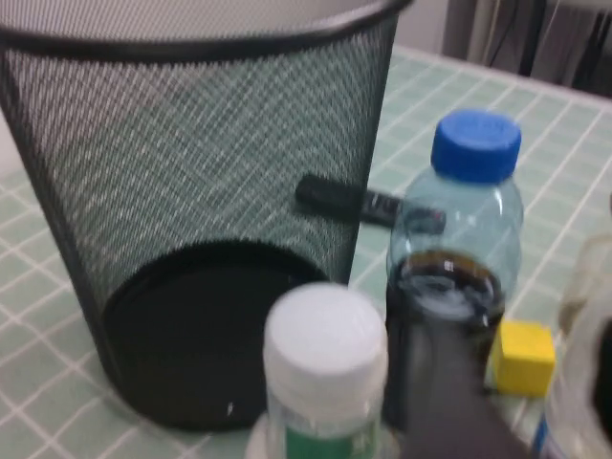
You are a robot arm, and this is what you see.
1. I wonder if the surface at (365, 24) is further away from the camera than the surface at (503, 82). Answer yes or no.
no
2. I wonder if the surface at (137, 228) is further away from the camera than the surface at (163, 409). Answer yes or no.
no
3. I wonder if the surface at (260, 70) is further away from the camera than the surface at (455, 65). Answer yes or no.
no
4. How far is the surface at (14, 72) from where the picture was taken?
approximately 23.3cm
